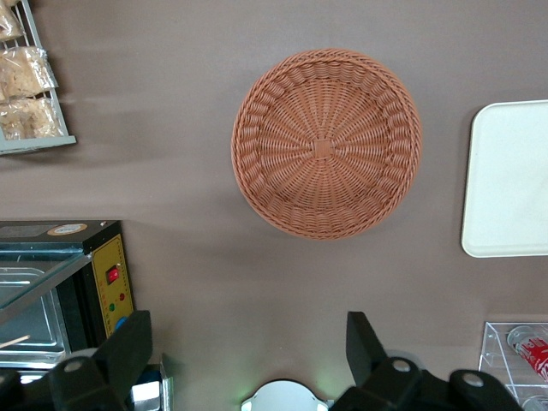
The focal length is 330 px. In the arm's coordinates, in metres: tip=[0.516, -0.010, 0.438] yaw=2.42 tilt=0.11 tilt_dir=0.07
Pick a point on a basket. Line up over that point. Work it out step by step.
Basket: at (326, 136)
Spot straight below the gripper: (287, 179)
Error right in the image ≈ 0.066 m
Error up in the image ≈ 0.073 m
Image right, in the arm's axes = (cos(yaw), sin(yaw)) = (cos(2.42), sin(2.42)) = (-0.751, 0.661)
Image up, in the arm's axes = (-sin(yaw), cos(yaw)) = (-0.661, -0.751)
Move = error right × image right + error up × image up = 0.066 × (-0.751, 0.661) + 0.073 × (-0.661, -0.751) = (-0.098, -0.011) m
Goal = tip + move = (0.516, -0.010) + (-0.098, -0.011) = (0.418, -0.021) m
Length of the move = √((-0.098)² + (-0.011)²) = 0.099 m
Lined up to begin with (within 0.02 m)? 0.099 ≥ 0.02, so no
